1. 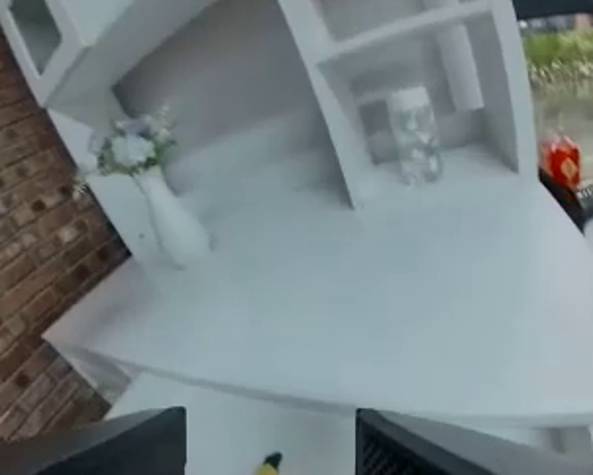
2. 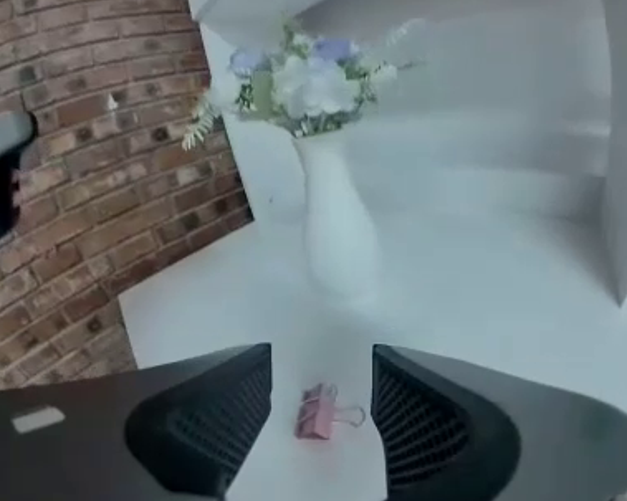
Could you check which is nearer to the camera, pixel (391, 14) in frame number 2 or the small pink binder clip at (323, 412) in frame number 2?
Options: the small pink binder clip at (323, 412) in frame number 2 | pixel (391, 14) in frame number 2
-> the small pink binder clip at (323, 412) in frame number 2
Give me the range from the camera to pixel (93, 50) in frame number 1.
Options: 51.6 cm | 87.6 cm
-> 51.6 cm
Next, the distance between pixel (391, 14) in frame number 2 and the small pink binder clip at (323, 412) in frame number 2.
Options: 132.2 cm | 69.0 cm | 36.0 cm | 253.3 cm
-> 69.0 cm
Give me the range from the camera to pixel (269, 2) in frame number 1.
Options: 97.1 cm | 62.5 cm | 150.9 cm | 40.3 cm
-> 62.5 cm
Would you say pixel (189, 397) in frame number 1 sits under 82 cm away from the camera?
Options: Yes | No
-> Yes
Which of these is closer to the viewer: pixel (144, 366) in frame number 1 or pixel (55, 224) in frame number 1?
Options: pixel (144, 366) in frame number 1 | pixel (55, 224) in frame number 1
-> pixel (144, 366) in frame number 1
